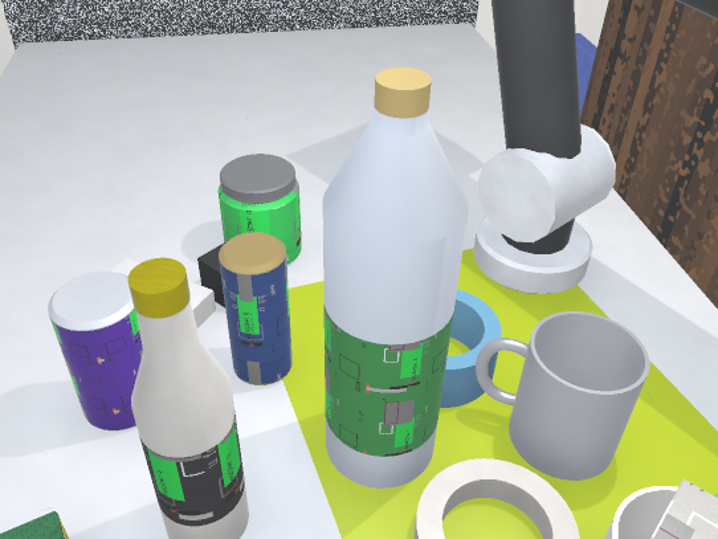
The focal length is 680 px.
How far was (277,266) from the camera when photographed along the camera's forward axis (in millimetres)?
527

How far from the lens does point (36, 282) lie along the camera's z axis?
0.704 metres

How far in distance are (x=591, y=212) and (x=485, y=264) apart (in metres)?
0.194

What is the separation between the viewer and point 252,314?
544 millimetres

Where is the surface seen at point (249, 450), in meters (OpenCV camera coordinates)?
(-0.088, 0.146, 0.549)

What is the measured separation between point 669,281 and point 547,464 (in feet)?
0.990

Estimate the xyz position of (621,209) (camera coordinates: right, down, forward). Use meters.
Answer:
(0.318, -0.072, 0.833)

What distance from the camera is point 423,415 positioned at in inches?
19.08

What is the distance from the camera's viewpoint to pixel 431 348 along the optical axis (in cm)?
44.3

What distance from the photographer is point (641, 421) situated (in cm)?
58.2

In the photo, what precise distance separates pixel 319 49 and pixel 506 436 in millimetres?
861

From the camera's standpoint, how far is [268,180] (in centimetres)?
67.6

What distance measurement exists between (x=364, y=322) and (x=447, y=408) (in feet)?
0.660

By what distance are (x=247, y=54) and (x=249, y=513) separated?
89.1 cm

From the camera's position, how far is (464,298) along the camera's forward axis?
626 millimetres

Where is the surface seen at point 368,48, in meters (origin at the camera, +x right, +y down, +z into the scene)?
(0.018, -0.398, 1.226)

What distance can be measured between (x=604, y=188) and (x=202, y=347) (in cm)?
45.5

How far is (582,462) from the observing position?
0.521 meters
